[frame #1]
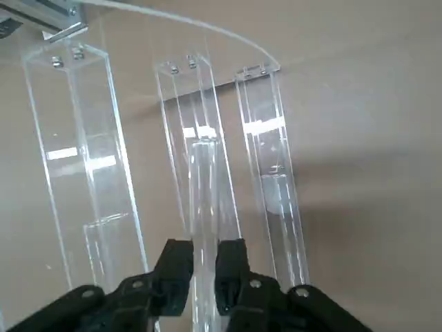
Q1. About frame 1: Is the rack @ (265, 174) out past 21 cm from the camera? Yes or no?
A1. yes

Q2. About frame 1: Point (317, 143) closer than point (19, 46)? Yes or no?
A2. yes

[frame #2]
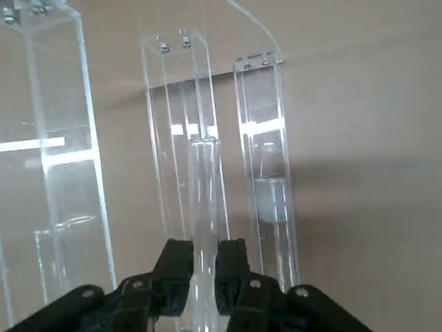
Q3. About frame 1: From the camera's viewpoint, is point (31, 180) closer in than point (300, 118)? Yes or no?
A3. no

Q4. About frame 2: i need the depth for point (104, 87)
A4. 34.4 cm

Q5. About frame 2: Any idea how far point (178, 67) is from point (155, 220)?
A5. 19.0 cm

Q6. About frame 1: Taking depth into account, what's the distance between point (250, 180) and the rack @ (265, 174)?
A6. 2.0 cm

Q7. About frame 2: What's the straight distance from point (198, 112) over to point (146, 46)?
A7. 10.7 cm

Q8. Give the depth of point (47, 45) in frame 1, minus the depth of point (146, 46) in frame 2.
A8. 10.3 cm

